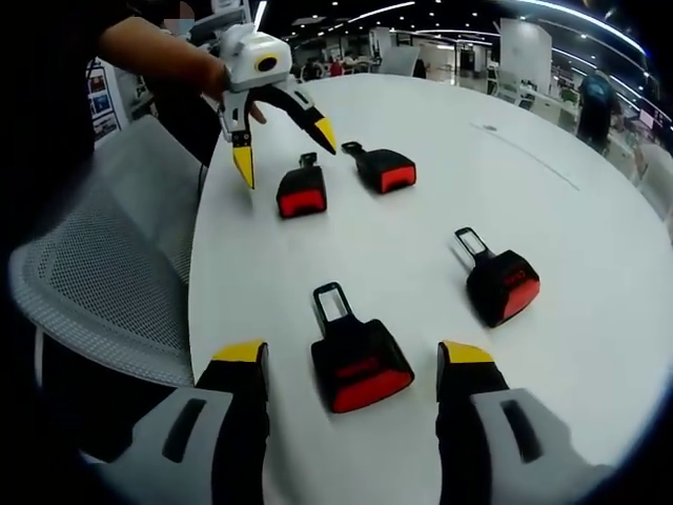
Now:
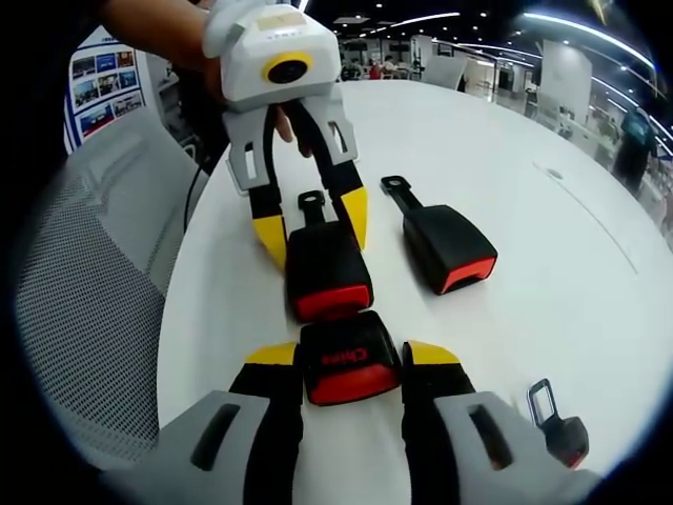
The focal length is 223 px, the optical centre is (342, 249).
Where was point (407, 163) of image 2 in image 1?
[360, 134]
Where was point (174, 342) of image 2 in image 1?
[204, 256]
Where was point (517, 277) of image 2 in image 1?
[441, 183]
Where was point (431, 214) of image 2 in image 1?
[371, 152]
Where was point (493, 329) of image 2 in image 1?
[422, 207]
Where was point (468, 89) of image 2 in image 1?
[429, 74]
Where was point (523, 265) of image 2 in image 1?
[446, 178]
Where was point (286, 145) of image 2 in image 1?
[266, 136]
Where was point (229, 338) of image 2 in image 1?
[249, 238]
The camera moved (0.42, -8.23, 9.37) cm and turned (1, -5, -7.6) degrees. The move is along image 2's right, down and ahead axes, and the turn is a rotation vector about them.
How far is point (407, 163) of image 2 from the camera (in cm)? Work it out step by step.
Match in image 1: (360, 134)
Lens distortion: too large to triangulate
Estimated depth ≈ 29.0 cm
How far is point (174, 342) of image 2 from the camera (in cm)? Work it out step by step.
Match in image 1: (204, 256)
Lens distortion: too large to triangulate
Estimated depth ≈ 13.0 cm
